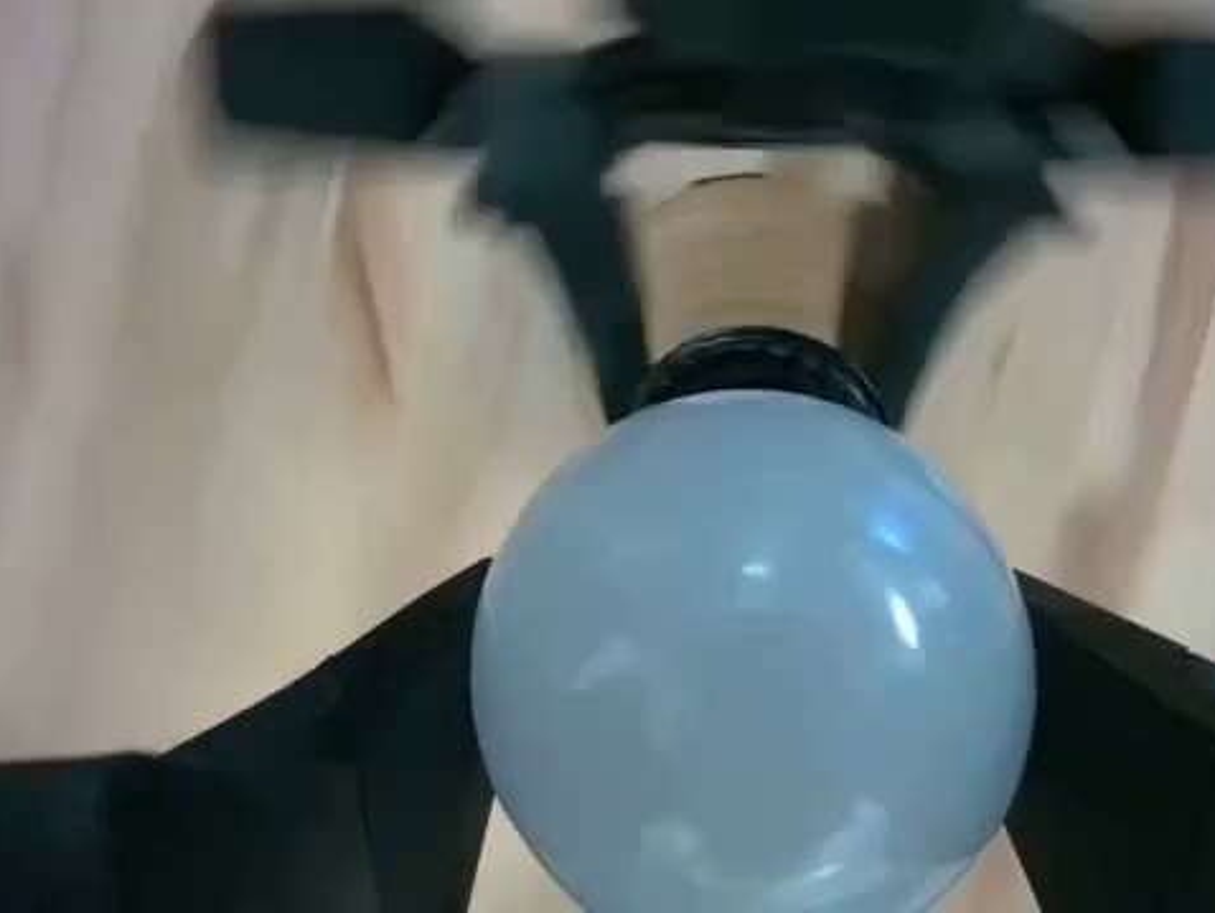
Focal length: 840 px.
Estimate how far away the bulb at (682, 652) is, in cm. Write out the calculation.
Real size ≈ 5.5 cm
Edge pixels: (474, 652), (1030, 652)
Size in the image = 1030 - 474 = 556 px
Distance from the camera = focal length × real size / size in the image = 840 × 5.5 / 556 = 8.3 cm
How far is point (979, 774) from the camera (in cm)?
8.1
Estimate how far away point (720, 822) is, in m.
0.08
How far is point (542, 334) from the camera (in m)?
0.39
